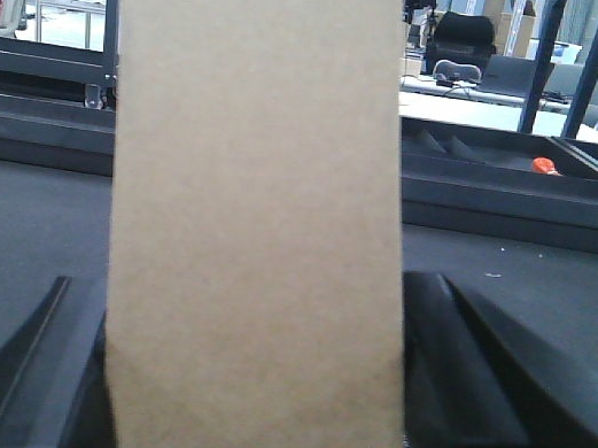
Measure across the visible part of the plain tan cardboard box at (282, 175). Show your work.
Actual span ≈ 4.9 cm
Endpoints: (114, 175), (400, 175)
Span in pixels = 400 − 114 = 286 px
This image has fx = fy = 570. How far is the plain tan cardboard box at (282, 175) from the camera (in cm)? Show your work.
Depth = focal length × actual span / span in pixels = 570 × 4.9 / 286 = 9.8 cm
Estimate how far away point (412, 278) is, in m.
0.104
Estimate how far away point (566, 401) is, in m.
0.068
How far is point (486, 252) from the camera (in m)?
0.881
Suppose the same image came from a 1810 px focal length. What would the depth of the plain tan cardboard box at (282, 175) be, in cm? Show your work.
Depth = focal length × actual span / span in pixels = 1810 × 4.9 / 286 = 31.0 cm
